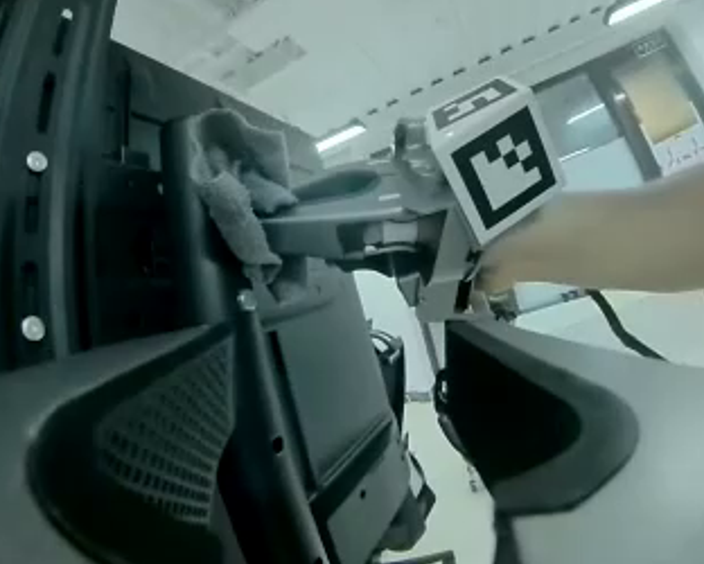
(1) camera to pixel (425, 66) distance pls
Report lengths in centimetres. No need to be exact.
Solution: 264
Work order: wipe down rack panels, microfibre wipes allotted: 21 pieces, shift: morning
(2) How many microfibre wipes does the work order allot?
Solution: 21 pieces
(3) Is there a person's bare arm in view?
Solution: Yes, on the right.
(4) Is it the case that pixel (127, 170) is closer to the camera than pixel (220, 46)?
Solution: yep
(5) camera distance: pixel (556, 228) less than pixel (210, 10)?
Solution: yep
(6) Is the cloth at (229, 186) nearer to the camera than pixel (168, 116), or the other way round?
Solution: cloth at (229, 186)
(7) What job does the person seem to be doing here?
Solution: Wiping a dark surface, it seems.
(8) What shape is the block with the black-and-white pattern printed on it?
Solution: It is shaped like a cube.
